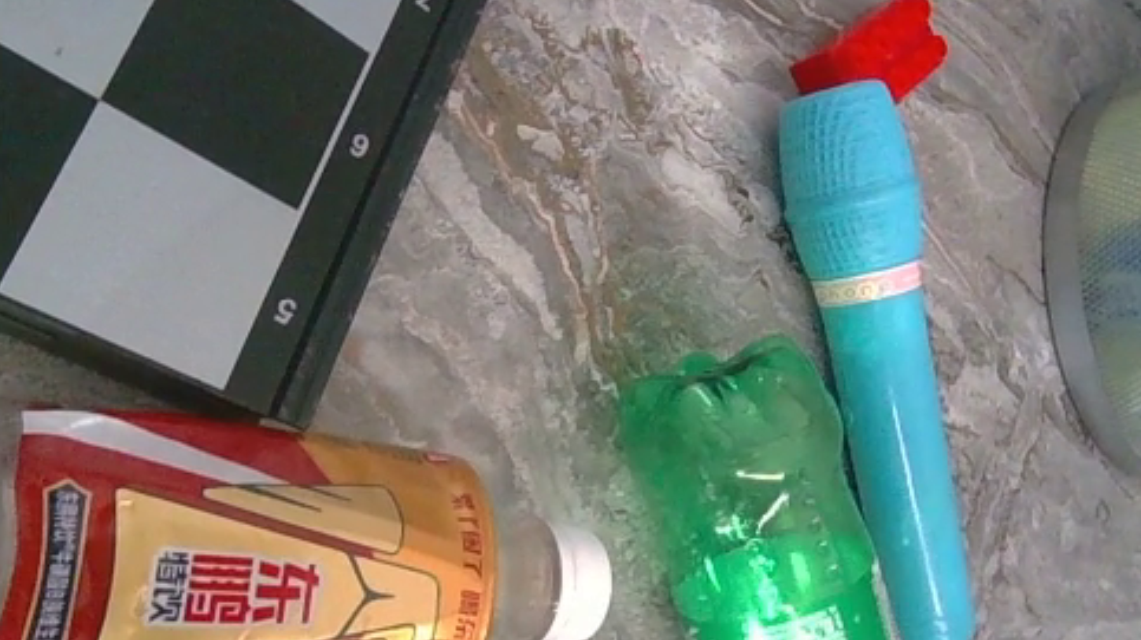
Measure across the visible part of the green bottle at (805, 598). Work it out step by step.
Actual size ~ 5.6 cm
Opposite edges: (689, 635), (878, 576)
Size in pixels = sqrt((878 - 689)**2 + (635 - 576)**2) = 198 px
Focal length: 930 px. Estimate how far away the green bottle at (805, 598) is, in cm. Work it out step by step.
Distance from the camera = focal length * actual size / size in pixels = 930 * 5.6 / 198 = 26.3 cm
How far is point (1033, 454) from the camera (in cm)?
42.5
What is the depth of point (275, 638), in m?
0.165
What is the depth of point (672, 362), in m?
0.298
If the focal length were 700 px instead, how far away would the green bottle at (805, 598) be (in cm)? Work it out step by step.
Distance from the camera = focal length * actual size / size in pixels = 700 * 5.6 / 198 = 19.8 cm
